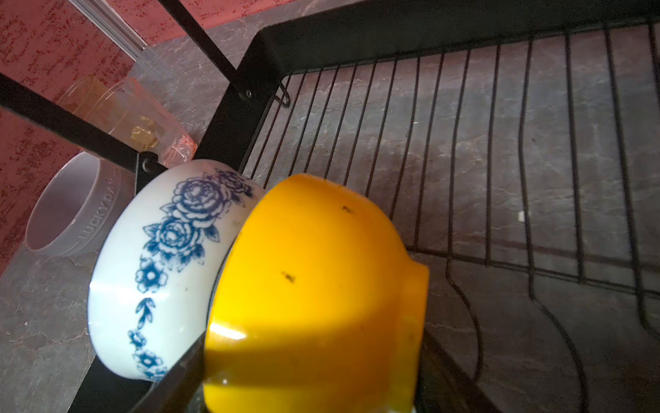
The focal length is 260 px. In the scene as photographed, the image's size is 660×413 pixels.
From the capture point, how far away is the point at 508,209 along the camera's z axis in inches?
6.59

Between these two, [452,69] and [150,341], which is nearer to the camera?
[150,341]

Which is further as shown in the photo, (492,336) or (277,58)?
(277,58)

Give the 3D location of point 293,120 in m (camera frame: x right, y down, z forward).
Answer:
(-0.038, -0.083, 0.261)

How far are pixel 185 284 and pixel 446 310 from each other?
0.14 m

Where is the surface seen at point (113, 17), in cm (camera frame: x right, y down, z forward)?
(-45.9, -37.5, 50.1)

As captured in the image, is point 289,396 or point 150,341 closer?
point 289,396

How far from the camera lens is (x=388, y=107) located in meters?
0.22

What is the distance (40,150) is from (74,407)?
538 millimetres

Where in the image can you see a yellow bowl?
[304, 291]

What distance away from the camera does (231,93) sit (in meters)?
0.21

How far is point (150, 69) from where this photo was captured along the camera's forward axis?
0.47 metres

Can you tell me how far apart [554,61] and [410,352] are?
8.53 inches

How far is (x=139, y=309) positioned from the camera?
0.305ft

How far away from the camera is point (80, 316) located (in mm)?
279

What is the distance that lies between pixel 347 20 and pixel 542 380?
24.2 cm

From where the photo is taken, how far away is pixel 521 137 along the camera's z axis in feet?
0.59

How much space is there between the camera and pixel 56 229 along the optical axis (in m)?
0.28
